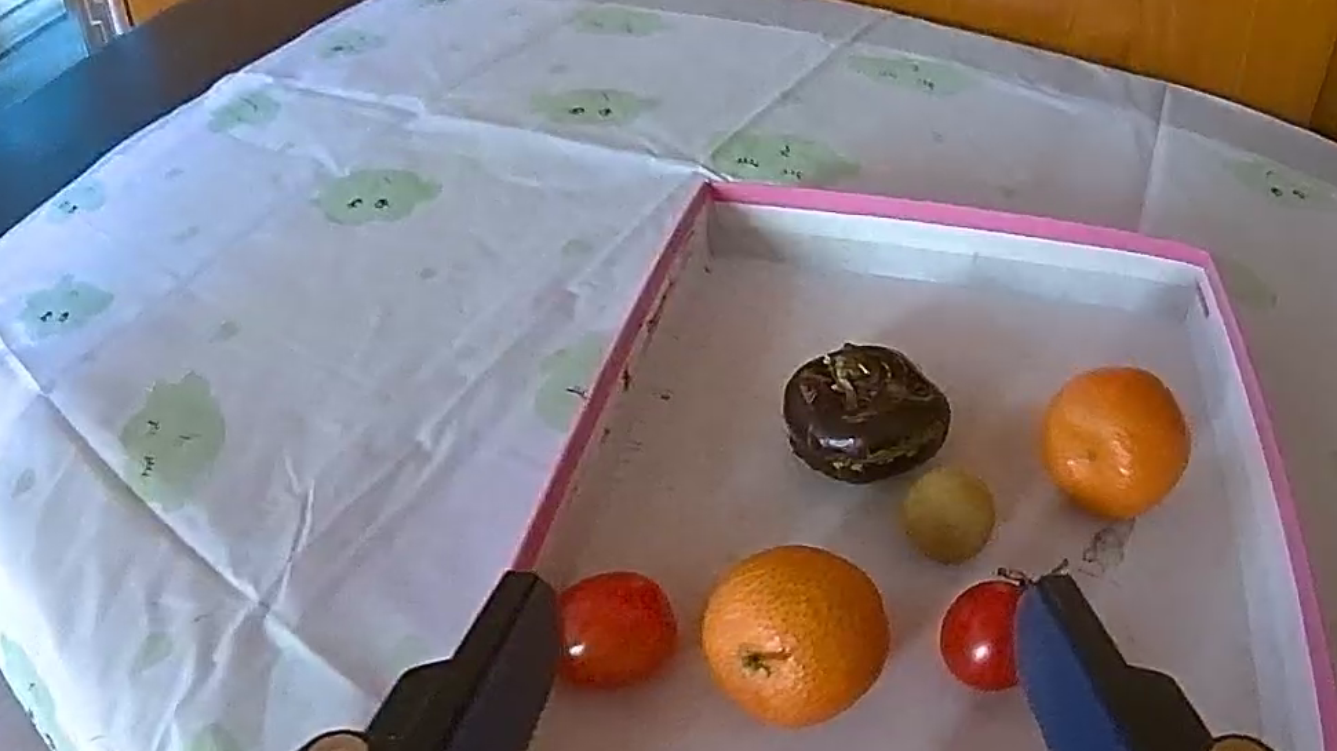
**Before I do anything, I need to know how wide the dark brown fruit at pixel column 863, row 412 is. (in metres)**
0.043 metres

**What's the as-the-crow-flies distance from the dark brown fruit at pixel column 863, row 412 to the pink-rimmed white tray at pixel column 1205, row 494? (in metres)**
0.111 metres

**What's the z-distance of the small yellow-green fruit at pixel column 948, row 514 from the camera? (in metres)**
0.206 metres

